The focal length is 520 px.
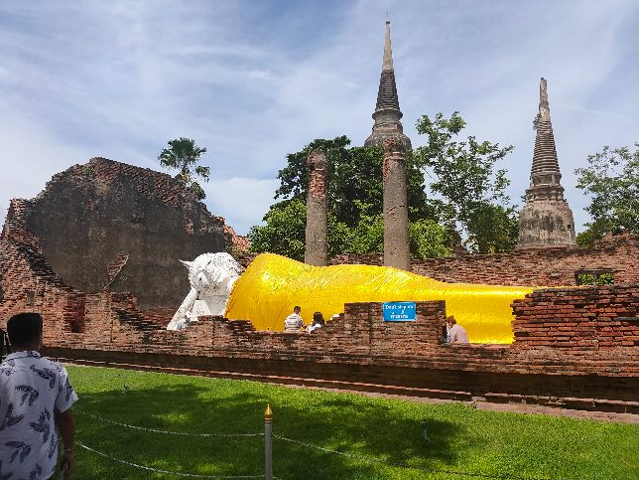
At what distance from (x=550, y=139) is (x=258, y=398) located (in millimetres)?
19612

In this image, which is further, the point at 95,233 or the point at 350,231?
the point at 350,231

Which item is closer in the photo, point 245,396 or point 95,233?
point 245,396

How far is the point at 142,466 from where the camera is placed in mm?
3789

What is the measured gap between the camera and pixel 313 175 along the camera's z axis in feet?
42.5

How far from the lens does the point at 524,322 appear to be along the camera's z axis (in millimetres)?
5934

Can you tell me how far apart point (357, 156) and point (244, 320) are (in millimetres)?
17392

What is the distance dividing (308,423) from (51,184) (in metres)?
12.3

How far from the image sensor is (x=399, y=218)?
1208 cm

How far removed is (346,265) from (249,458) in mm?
5305

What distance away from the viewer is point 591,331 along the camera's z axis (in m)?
5.55

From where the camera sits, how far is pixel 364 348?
7.04 meters

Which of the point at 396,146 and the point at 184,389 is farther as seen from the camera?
the point at 396,146

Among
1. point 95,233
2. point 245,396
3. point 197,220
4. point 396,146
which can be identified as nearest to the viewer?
point 245,396

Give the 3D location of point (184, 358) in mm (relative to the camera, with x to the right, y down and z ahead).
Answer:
(-2370, 2066, 9135)

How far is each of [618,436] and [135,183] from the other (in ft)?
49.1

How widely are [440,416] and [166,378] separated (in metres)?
4.81

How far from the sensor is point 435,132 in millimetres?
21558

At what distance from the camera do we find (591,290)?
18.4 ft

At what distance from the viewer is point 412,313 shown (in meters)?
6.70

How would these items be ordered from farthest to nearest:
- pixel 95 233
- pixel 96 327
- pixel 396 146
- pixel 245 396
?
pixel 95 233
pixel 396 146
pixel 96 327
pixel 245 396

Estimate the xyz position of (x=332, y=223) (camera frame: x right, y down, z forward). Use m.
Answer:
(0.53, -0.66, 20.48)

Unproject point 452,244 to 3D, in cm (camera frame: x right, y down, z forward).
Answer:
(581, 22, 2273)
